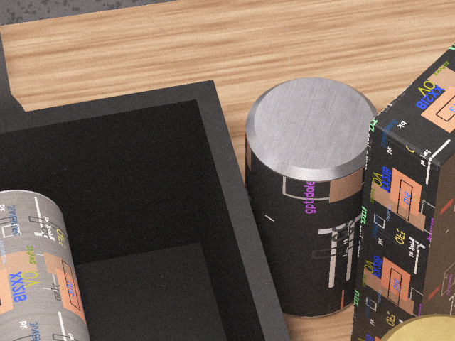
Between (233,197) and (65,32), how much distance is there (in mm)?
269

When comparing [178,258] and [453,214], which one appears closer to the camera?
[453,214]

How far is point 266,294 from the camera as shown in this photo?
816 millimetres

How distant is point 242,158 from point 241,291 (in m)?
0.182

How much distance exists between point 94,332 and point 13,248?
0.118 meters

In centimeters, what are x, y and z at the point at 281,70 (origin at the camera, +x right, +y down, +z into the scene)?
(3.1, -5.8, 106.2)

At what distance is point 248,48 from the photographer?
1.073m

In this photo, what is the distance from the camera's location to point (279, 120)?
87.8 centimetres

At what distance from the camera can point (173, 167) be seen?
926 mm

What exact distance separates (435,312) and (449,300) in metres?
0.012

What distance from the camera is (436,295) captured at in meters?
0.878

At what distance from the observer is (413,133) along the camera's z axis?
31.36 inches

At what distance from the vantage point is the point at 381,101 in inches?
41.21

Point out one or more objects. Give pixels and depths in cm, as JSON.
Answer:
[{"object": "can", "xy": [309, 189], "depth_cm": 86.4}]

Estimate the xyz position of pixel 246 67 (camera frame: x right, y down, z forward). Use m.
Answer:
(0.011, -0.060, 1.064)

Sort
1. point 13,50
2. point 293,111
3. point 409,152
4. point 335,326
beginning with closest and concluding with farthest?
point 409,152 < point 293,111 < point 335,326 < point 13,50

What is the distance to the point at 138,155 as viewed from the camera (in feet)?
2.993

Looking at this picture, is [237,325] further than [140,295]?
No
